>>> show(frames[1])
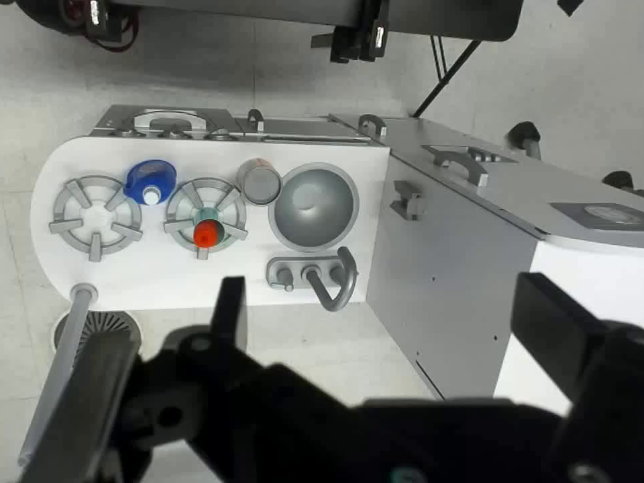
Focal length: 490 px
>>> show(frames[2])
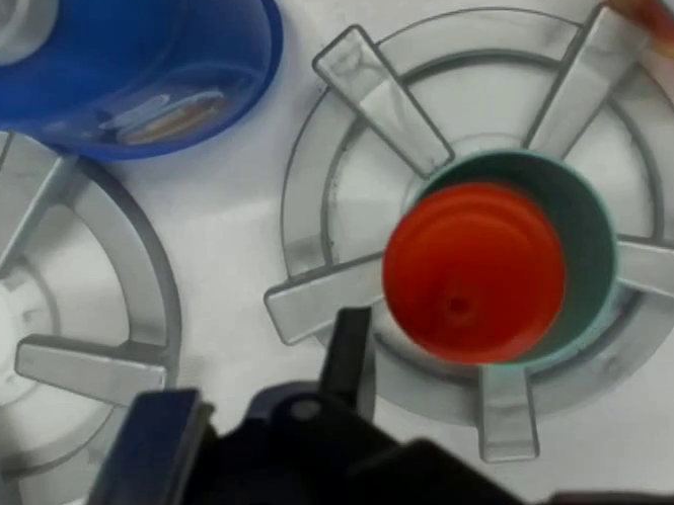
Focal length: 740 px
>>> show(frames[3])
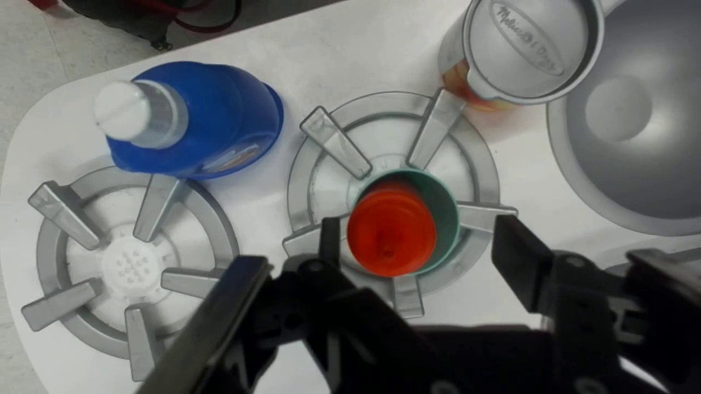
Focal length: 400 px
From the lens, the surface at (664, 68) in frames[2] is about 219 mm away.
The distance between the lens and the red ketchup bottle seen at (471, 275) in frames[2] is 142 mm.
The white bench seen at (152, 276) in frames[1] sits 819 mm from the camera.
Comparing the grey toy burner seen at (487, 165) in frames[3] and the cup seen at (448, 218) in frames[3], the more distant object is the grey toy burner.
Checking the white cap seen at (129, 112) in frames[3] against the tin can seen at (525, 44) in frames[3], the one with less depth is the white cap.
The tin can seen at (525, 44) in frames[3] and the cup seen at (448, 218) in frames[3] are 93 mm apart.
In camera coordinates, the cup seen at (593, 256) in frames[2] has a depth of 154 mm.
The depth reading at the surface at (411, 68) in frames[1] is 1266 mm.
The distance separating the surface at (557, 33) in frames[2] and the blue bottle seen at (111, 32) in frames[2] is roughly 128 mm.
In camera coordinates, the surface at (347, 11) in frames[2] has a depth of 236 mm.
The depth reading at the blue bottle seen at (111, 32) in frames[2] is 157 mm.
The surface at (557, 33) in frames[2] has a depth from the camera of 217 mm.
